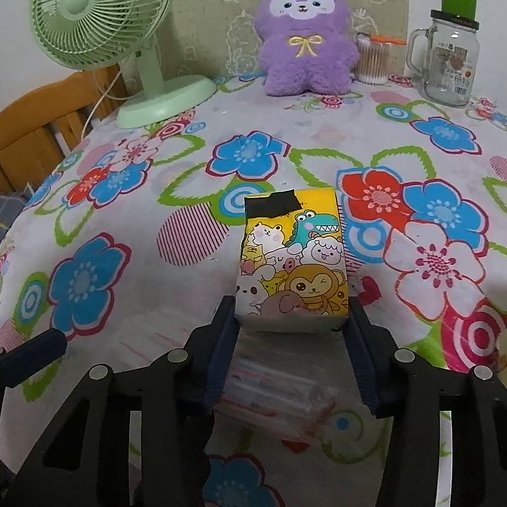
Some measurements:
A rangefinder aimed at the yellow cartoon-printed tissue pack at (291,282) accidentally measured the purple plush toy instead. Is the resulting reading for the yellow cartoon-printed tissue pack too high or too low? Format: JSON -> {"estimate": "too high"}
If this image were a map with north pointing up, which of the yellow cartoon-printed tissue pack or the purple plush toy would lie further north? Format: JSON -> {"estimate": "the purple plush toy"}
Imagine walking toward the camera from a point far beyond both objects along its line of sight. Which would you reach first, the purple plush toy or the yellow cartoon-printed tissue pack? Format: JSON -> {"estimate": "the purple plush toy"}
